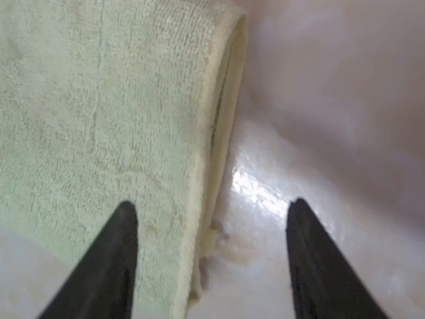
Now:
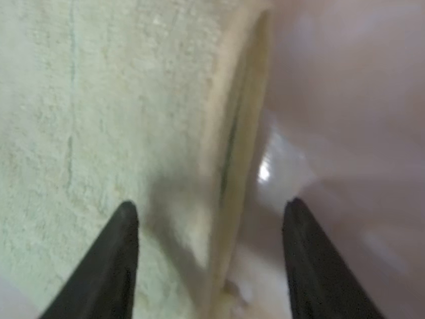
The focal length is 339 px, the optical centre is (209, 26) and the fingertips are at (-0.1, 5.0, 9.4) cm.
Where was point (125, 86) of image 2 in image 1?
[143, 68]
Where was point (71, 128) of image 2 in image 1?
[96, 105]
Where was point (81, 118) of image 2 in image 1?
[105, 96]
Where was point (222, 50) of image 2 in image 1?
[215, 38]
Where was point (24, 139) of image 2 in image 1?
[53, 117]
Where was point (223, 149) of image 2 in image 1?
[214, 108]
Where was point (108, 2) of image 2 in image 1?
[132, 8]
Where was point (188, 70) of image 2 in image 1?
[192, 53]
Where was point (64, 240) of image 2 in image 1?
[87, 195]
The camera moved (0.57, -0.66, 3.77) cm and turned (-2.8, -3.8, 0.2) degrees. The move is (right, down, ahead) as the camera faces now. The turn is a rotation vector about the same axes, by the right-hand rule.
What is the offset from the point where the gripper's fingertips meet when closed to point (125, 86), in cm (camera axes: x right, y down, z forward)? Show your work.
In image 1: (143, 68)
Lens distortion: small
Corrected for the turn = (143, 68) rotated by (2.8, 3.8, -0.2) degrees = (166, 51)
Disparity in x = 166 - 125 = 41 px
Pixels from centre = 166 - 209 = -43 px
Depth = (focal length * move right - pixels from centre * move ahead) / disparity = (339 * 0.57 - (-43) * 3.77) / 41 = (193.23 - (-162.11)) / 41 = 355.34 / 41 = 8.7 cm
Right of the camera = (x - centre x) * depth / focal length = (125 - 209) * 8.7 / 339 = -2.2 cm
Down from the camera = (y - centre y) * depth / focal length = (86 - 26) * 8.7 / 339 = 1.5 cm
Offset = (right, down, depth) - fingertips = (-2.2, 1.5, 8.7) - (-0.1, 5.0, 9.4) = (-2.1, -3.5, -0.7) cm
Would closing now pinch that exact spot? no
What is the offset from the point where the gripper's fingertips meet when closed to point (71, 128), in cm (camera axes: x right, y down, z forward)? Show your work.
In image 1: (96, 105)
Lens distortion: small
Corrected for the turn = (96, 105) rotated by (2.8, 3.8, -0.2) degrees = (122, 87)
Disparity in x = 122 - 71 = 51 px
Pixels from centre = 122 - 209 = -87 px
Depth = (focal length * move right - pixels from centre * move ahead) / disparity = (339 * 0.57 - (-87) * 3.77) / 51 = (193.23 - (-327.99)) / 51 = 521.22 / 51 = 10.2 cm
Right of the camera ≈ -4.2 cm
Down from the camera ≈ 2.9 cm
Offset = (right, down, depth) - fingertips = (-4.2, 2.9, 10.2) - (-0.1, 5.0, 9.4) = (-4.1, -2.1, 0.8) cm
Would closing now pinch that exact spot? no
